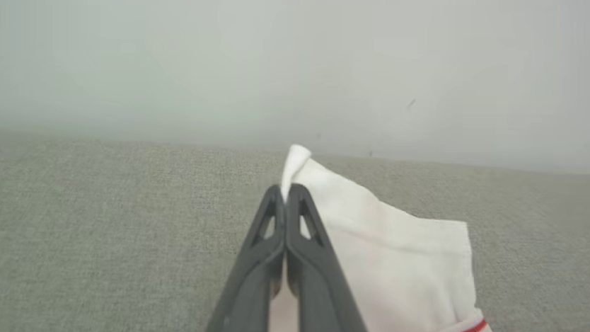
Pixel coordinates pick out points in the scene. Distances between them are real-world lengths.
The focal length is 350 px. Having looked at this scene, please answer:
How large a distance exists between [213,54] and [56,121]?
207 millimetres

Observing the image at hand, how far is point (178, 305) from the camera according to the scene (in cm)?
16.8

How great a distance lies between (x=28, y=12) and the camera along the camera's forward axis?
0.324 m

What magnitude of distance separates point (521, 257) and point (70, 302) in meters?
0.286

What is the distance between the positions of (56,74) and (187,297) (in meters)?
0.330

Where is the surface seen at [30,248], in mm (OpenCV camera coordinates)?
(-141, 44, 176)

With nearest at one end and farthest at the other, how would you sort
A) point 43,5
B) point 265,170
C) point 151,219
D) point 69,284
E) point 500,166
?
point 69,284, point 151,219, point 265,170, point 43,5, point 500,166

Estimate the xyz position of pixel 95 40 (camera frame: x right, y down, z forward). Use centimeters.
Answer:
(-21.2, -13.3, 35.1)

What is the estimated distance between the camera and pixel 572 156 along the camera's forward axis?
0.582 m

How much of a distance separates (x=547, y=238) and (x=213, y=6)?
0.371m

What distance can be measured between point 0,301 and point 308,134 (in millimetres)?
371

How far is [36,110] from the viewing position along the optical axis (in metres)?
0.385

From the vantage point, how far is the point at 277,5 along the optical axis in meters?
0.362

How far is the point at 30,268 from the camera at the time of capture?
0.547 feet

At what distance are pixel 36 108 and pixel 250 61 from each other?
0.255 metres

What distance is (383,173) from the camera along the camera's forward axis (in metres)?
0.317

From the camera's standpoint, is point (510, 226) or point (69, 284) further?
point (510, 226)

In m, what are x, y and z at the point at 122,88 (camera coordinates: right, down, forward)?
(-0.200, -0.090, 0.387)

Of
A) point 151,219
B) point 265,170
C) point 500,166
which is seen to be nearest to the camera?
point 151,219

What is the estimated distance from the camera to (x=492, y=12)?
0.406m

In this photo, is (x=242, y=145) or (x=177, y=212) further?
(x=242, y=145)

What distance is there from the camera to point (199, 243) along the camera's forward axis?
20.0 cm

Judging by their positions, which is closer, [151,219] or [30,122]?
[151,219]
